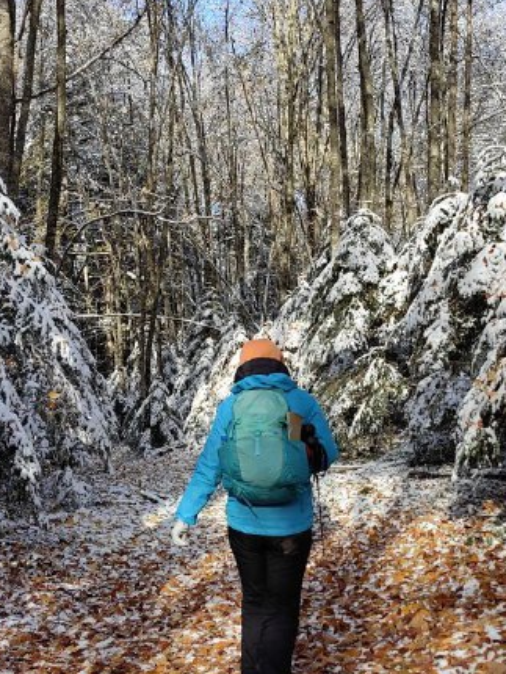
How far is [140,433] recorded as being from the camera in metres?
18.7

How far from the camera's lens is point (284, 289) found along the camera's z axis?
57.8ft

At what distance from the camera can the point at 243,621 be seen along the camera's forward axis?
14.0ft

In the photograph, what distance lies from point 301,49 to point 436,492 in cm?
1614

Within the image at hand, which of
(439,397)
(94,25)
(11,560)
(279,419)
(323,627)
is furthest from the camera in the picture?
(94,25)

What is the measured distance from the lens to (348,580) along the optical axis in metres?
6.52

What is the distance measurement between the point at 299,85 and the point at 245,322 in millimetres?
6728

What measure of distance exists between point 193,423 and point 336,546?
411 inches

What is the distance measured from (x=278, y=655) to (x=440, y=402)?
5.58 meters

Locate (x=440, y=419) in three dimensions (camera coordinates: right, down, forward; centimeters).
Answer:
(237, 104, 929)

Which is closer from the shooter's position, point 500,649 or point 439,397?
point 500,649

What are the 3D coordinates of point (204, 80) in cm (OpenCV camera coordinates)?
(-192, -1025, 3040)

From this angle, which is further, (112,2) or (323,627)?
(112,2)

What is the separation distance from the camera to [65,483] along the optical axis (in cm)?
976

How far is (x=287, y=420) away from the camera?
4.08 meters

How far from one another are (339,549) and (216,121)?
2622cm

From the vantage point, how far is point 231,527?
424 centimetres

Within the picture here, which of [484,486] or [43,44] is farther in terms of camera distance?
[43,44]

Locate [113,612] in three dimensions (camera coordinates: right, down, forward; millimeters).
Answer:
(-1178, 2332, 6263)

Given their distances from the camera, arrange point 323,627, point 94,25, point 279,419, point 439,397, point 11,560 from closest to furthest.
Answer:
point 279,419, point 323,627, point 11,560, point 439,397, point 94,25

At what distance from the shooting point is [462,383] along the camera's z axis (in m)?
8.90

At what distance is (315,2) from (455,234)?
42.5 feet

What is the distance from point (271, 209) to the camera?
2686cm
